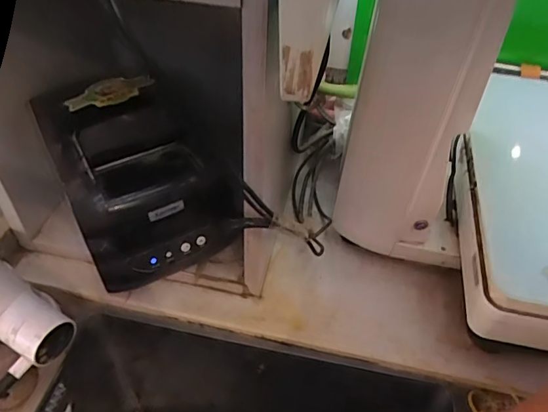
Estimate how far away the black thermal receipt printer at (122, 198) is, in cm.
45.5
